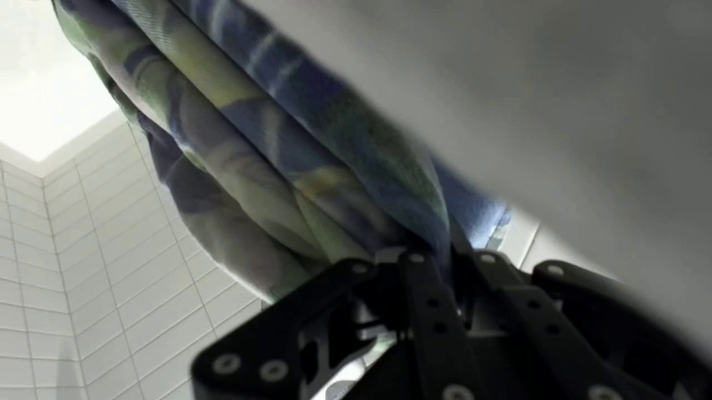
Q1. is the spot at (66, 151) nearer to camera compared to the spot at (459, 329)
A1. no

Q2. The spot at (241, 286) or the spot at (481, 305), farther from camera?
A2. the spot at (241, 286)

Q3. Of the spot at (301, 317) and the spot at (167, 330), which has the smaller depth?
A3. the spot at (301, 317)

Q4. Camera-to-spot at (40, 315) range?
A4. ~1.125 m

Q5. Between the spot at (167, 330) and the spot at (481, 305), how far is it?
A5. ~1.186 m

